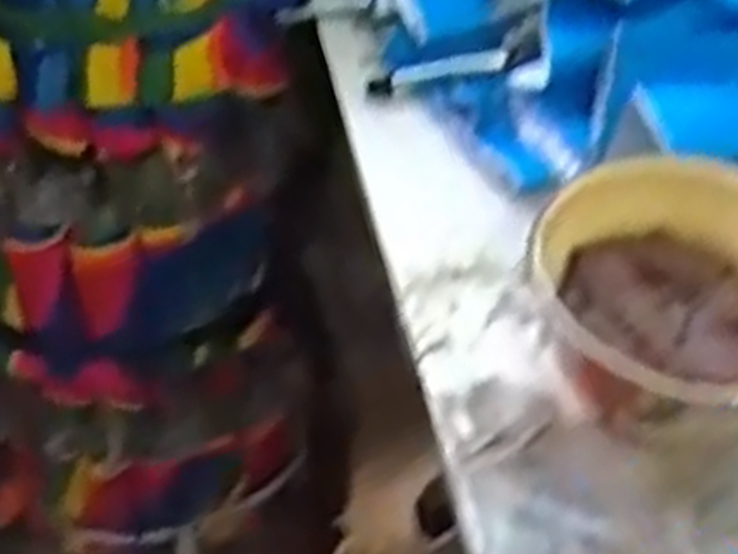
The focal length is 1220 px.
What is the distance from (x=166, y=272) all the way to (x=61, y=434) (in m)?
0.251

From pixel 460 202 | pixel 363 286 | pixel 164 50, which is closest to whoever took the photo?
pixel 460 202

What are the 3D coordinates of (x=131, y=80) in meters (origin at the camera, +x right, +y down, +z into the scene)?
(-0.155, -0.129, 0.786)

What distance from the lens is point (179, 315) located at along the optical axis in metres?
0.962

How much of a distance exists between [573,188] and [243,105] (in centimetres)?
31.2

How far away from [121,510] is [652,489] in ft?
2.428

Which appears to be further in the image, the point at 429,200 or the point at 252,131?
the point at 252,131

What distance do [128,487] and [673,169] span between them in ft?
2.401

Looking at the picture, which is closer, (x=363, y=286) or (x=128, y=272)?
(x=128, y=272)

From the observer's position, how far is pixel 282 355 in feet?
3.814

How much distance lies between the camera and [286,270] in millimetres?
1117

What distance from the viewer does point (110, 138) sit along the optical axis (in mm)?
832

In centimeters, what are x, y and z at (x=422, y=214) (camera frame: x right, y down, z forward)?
(2.9, -3.5, 67.5)

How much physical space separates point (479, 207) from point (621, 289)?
104 millimetres

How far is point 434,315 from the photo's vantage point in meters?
0.632

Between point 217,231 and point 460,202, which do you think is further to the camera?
point 217,231

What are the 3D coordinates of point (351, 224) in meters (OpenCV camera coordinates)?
(-0.016, -0.048, 1.103)

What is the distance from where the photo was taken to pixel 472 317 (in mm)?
635

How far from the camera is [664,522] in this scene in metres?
0.554

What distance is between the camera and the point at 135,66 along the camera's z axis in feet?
2.564

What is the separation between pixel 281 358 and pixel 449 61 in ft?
1.587

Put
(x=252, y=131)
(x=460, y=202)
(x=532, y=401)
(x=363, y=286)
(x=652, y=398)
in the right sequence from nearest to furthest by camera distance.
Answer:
1. (x=652, y=398)
2. (x=532, y=401)
3. (x=460, y=202)
4. (x=252, y=131)
5. (x=363, y=286)

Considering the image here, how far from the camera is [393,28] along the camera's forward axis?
0.769 meters
